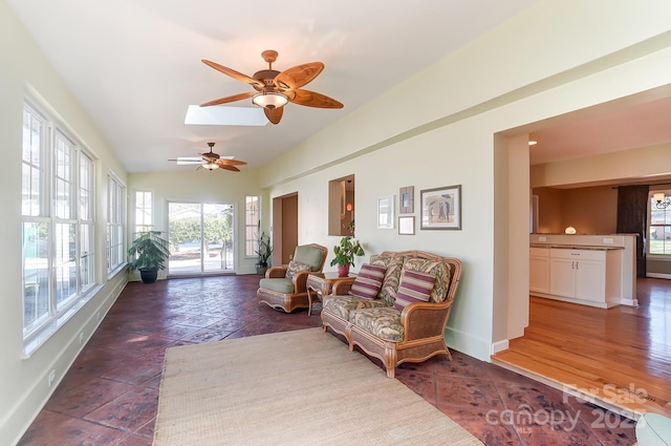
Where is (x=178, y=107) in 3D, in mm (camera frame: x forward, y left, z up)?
(4160, 1941, 1428)

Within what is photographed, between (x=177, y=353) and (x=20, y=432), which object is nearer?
(x=20, y=432)

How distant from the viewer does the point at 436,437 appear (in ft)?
6.88

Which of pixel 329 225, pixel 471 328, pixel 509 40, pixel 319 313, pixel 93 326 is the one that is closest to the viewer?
pixel 509 40

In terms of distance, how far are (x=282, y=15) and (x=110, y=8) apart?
116cm

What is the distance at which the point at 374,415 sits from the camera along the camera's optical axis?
2352 millimetres

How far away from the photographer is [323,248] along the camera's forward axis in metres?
5.70

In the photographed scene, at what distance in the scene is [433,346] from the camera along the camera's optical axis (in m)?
3.22

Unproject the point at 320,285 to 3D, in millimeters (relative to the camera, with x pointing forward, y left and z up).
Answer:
(4691, 212, -879)

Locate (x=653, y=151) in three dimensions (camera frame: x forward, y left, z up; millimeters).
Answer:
(5426, -5140, 1152)

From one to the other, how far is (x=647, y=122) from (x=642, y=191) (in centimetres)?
592

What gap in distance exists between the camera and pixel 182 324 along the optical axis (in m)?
4.55

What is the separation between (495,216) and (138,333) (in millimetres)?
4338

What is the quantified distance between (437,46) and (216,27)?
6.34 ft

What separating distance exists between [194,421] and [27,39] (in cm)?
293

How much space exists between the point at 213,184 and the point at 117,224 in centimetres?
271

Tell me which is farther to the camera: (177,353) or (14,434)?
(177,353)

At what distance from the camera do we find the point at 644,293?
6387 mm

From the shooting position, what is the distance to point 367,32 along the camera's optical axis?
2.74 m

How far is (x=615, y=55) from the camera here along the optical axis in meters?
2.17

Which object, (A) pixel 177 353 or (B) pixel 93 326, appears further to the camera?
(B) pixel 93 326

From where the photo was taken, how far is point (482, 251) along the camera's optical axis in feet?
10.8

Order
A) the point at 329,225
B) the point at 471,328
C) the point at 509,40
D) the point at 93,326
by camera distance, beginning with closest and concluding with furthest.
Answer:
the point at 509,40 → the point at 471,328 → the point at 93,326 → the point at 329,225
